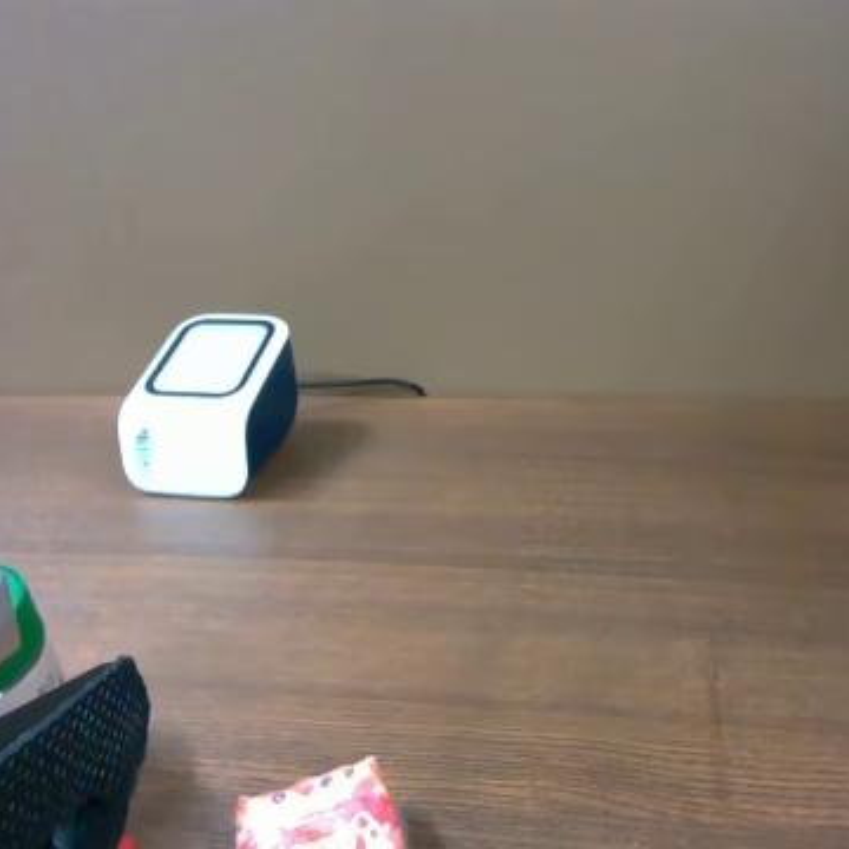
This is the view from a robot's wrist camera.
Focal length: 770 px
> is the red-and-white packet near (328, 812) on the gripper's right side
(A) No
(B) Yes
A
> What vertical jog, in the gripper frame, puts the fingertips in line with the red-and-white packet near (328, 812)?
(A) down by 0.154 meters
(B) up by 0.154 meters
A
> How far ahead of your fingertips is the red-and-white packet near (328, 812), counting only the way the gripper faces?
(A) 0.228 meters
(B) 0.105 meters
B
